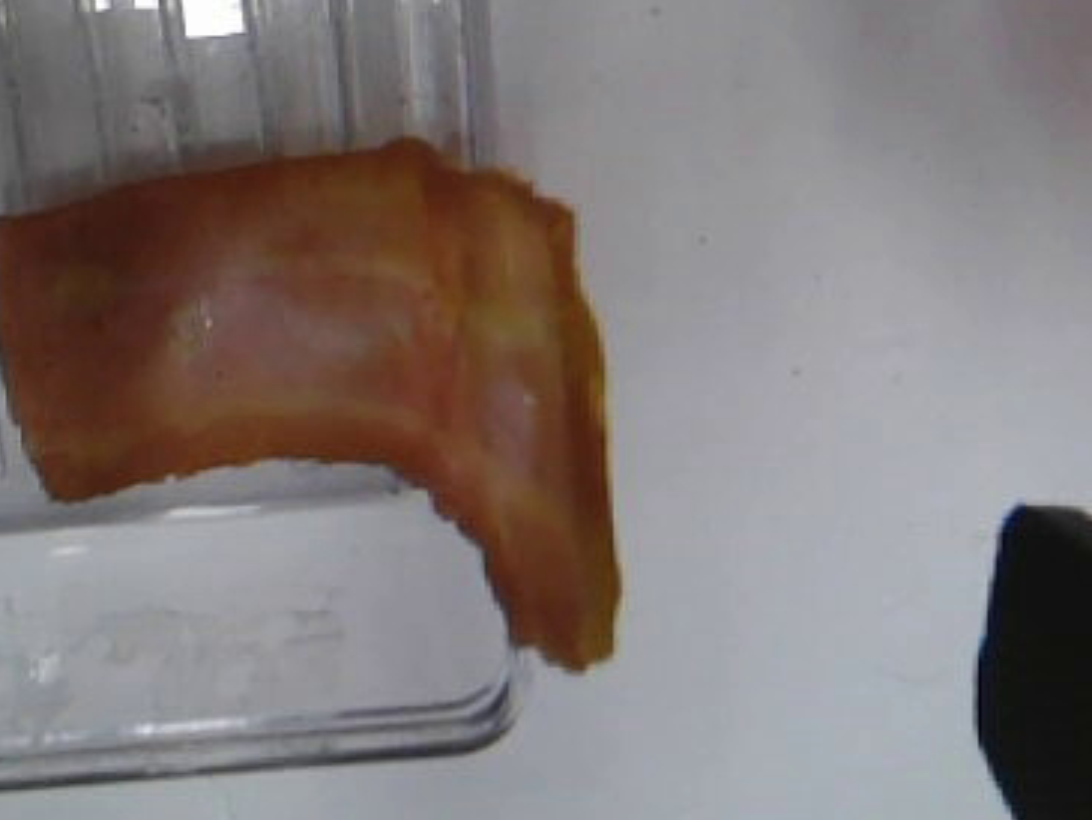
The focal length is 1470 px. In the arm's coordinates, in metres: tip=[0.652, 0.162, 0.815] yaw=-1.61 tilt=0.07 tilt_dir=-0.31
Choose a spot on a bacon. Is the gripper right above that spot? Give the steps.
Bacon: at (375, 306)
Spot straight below the gripper: (378, 313)
Error right in the image ≈ 0.000 m
Error up in the image ≈ 0.000 m
Image right, in the arm's axes = (cos(yaw), sin(yaw)) = (cos(-1.61), sin(-1.61)) = (-0.039, -0.999)
Image up, in the arm's axes = (-sin(yaw), cos(yaw)) = (0.999, -0.039)
Move = error right × image right + error up × image up = 0.000 × (-0.039, -0.999) + 0.000 × (0.999, -0.039) = (0.000, 0.000) m
Target = tip + move = (0.652, 0.162) + (0.000, 0.000) = (0.652, 0.162) m
Distance to move = √(0.000² + 0.000²) = 0.000 m
Lined up (within 0.02 m)? 0.000 < 0.02, so yes
